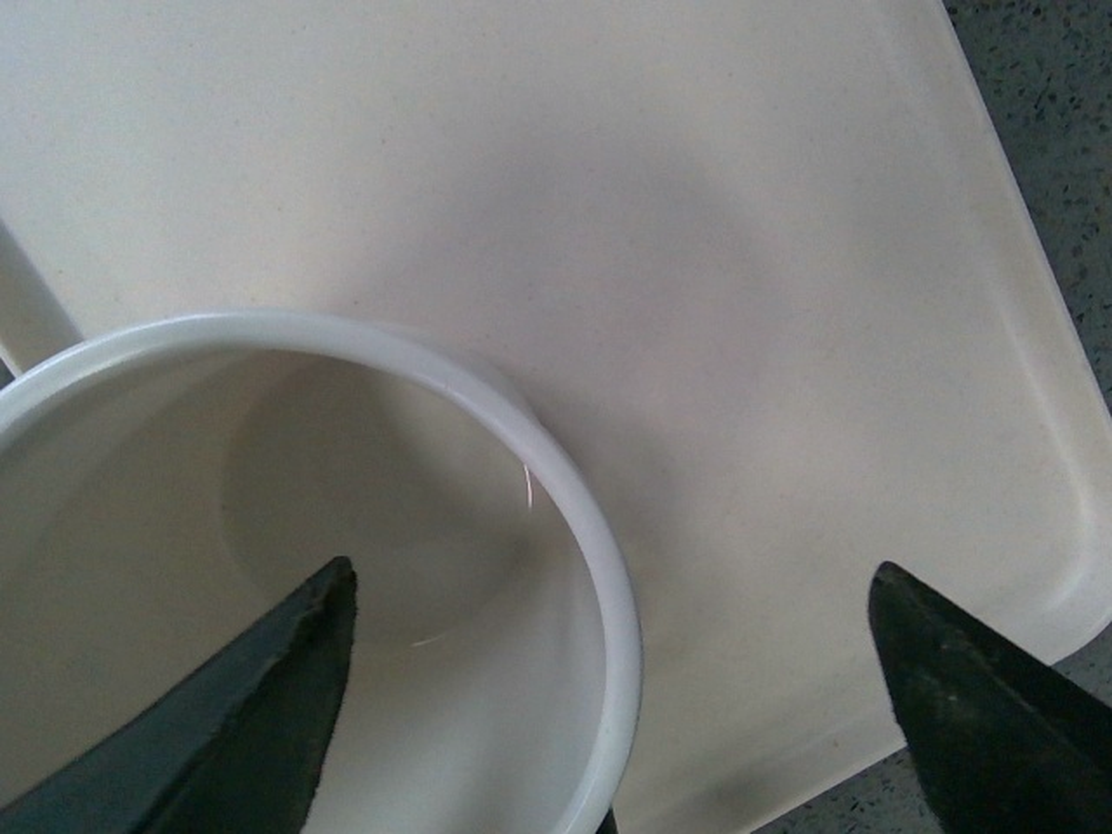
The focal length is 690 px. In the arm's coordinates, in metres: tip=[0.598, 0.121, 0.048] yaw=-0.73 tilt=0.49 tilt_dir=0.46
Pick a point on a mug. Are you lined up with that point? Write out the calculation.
Mug: at (476, 626)
Where the gripper would land: (610, 580)
Error right in the image ~ -0.013 m
Error up in the image ~ -0.033 m
Image right, in the arm's axes = (cos(yaw), sin(yaw)) = (cos(-0.73), sin(-0.73)) = (0.745, -0.667)
Image up, in the arm's axes = (-sin(yaw), cos(yaw)) = (0.667, 0.745)
Move = error right * image right + error up * image up = -0.013 * (0.745, -0.667) + (-0.033) * (0.667, 0.745) = (-0.032, -0.016) m
Target = tip + move = (0.598, 0.121) + (-0.032, -0.016) = (0.566, 0.105) m
Length of the move = sqrt((-0.032)**2 + (-0.016)**2) = 0.036 m
Lined up (within 0.02 m)? 0.036 >= 0.02, so no
